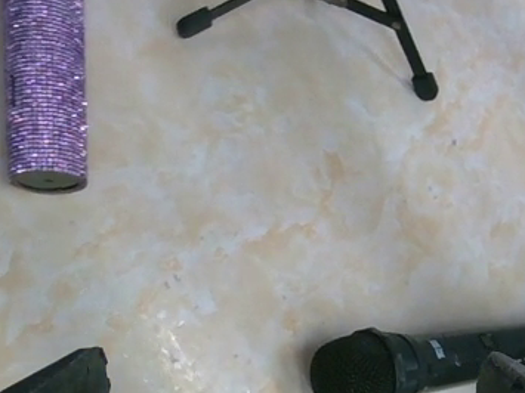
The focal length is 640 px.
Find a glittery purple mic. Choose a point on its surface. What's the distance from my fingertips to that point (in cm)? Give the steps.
Where the fingertips would meet: at (285, 369), depth ≈ 14.9 cm
Glittery purple mic: at (46, 169), depth ≈ 29.2 cm
Forward = object depth - fingertip depth = 29.2 - 14.9 = 14.3 cm
Right of the fingertips ≈ -10.9 cm
Down from the fingertips ≈ -7.3 cm
Distance = √(forward² + right² + down²) = √(14.3² + (-10.9)² + (-7.3)²) = 19.4 cm
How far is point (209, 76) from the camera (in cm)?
38.8
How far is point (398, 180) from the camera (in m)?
0.448
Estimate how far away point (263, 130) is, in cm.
39.9
